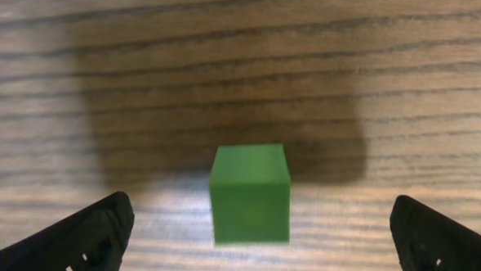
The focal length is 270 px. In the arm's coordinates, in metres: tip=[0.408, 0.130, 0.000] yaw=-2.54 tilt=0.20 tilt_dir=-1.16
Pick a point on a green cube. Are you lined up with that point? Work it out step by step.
Green cube: pixel (250, 193)
Spot straight below the gripper: (260, 208)
Offset right in the image ≈ -0.004 m
Offset up in the image ≈ 0.011 m
Image right, in the arm's axes = (cos(yaw), sin(yaw)) = (cos(-2.54), sin(-2.54)) = (-0.824, -0.566)
Image up, in the arm's axes = (-sin(yaw), cos(yaw)) = (0.566, -0.824)
Move = offset right × image right + offset up × image up = -0.004 × (-0.824, -0.566) + 0.011 × (0.566, -0.824) = (0.010, -0.007) m
Target = tip + move = (0.408, 0.130) + (0.010, -0.007) = (0.418, 0.123) m
Distance to move = √(0.010² + (-0.007)²) = 0.012 m
Lined up (within 0.02 m)? 0.012 < 0.02, so yes
